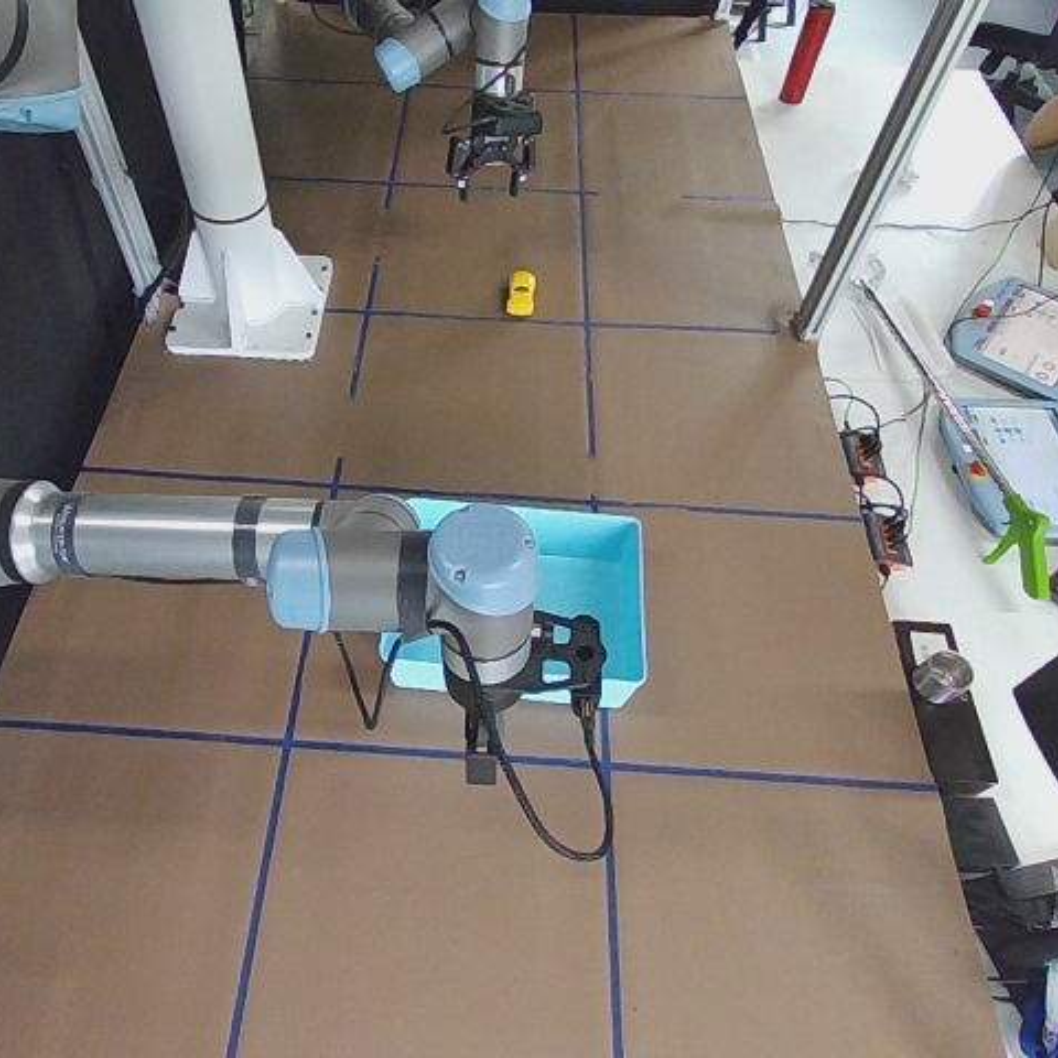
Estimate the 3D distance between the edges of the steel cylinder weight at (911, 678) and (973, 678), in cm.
9.0
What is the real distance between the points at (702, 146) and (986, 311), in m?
0.674
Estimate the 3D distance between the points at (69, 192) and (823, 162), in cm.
167.0
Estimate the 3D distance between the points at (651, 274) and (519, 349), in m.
0.335
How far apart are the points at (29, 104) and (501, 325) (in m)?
0.922
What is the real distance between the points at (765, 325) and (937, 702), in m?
0.707
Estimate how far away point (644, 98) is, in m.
1.910
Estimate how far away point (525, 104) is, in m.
1.228
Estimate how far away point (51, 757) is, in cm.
101.3
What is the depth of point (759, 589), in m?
1.152
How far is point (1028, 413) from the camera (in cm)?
145.6
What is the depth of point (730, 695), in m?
1.060
